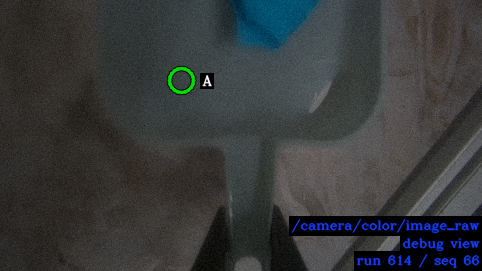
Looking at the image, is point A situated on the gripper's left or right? left
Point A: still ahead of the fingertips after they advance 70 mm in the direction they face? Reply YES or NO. NO
